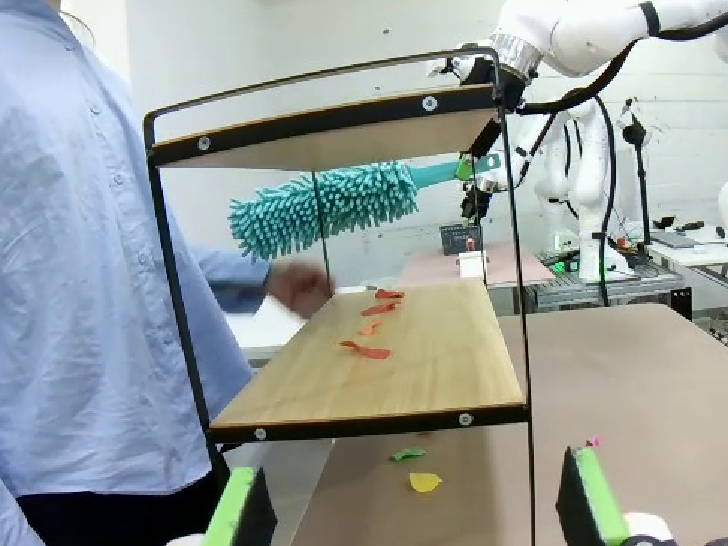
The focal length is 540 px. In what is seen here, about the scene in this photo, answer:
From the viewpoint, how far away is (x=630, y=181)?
3050mm

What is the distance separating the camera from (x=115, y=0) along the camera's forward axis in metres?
1.67

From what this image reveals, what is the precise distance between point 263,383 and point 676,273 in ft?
6.63

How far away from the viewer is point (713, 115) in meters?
3.25

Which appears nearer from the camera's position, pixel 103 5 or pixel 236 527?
pixel 236 527

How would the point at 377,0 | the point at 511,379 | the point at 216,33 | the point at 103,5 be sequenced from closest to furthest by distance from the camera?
the point at 511,379 → the point at 103,5 → the point at 216,33 → the point at 377,0

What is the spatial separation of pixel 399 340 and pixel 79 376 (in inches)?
11.78

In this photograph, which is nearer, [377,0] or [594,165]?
[594,165]

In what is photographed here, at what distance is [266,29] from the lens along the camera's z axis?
3521 mm

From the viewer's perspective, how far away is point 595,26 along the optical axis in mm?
678

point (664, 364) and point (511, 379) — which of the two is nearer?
point (511, 379)

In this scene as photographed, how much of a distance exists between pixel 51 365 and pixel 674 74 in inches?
159.53

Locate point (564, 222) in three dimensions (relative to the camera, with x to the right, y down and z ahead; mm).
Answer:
(1071, -282, 2770)

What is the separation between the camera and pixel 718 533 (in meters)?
0.34

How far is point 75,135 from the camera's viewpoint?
48.2cm

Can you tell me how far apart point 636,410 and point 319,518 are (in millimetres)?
394

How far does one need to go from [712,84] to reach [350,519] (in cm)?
408.5

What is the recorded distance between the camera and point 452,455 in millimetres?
559

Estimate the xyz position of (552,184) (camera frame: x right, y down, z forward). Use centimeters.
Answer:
(96.8, -46.4, 266.4)

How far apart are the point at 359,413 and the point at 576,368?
21.35 inches

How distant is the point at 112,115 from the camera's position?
1.845 ft

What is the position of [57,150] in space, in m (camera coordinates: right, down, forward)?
(-0.288, -0.119, 0.447)

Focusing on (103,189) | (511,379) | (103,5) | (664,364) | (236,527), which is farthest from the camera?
(103,5)
